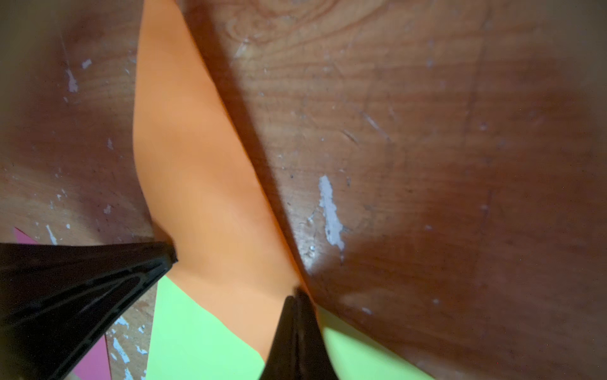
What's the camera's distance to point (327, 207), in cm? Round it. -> 9
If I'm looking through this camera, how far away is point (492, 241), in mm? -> 67
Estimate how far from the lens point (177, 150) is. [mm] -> 105
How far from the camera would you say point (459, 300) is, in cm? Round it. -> 7
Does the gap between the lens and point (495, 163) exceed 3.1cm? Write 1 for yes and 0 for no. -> 1
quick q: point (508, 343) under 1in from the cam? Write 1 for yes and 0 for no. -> 0
